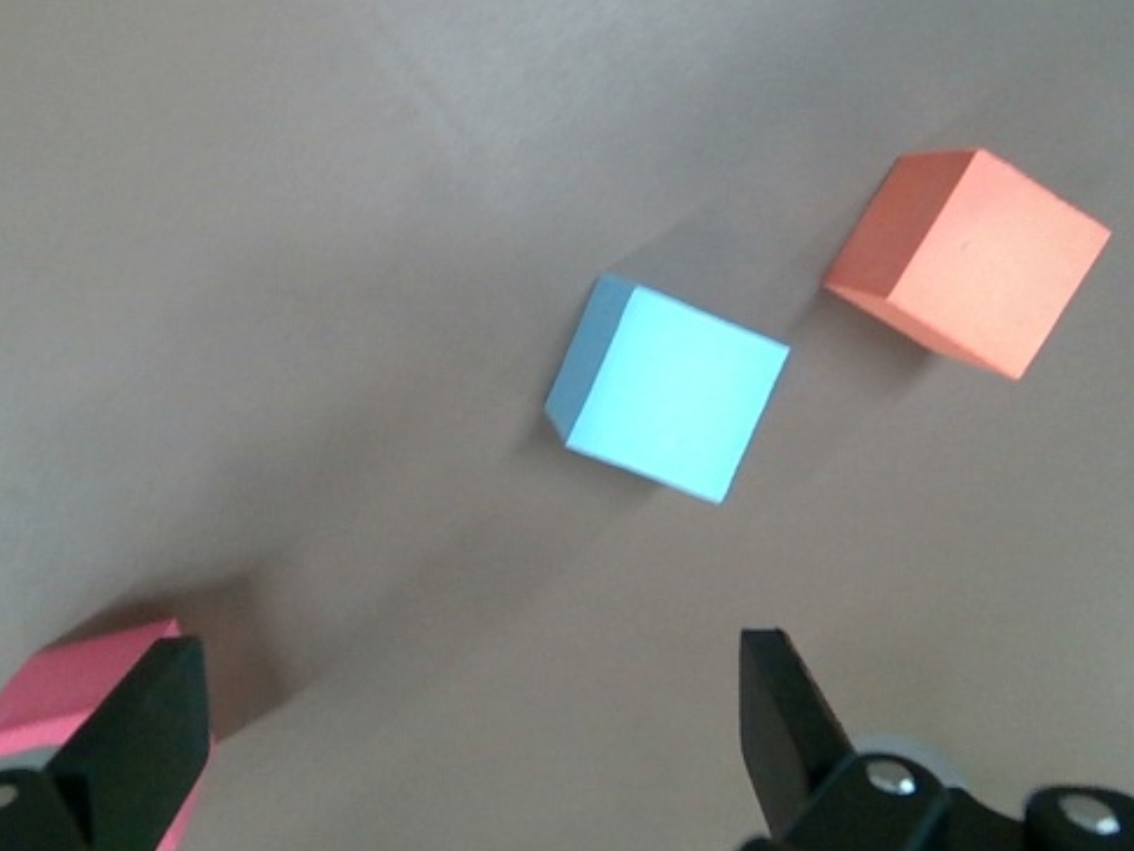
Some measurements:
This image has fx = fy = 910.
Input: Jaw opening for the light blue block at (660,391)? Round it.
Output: About 3 in.
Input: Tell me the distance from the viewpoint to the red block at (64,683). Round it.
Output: About 13 in.
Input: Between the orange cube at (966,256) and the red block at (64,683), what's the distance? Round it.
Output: About 14 in.
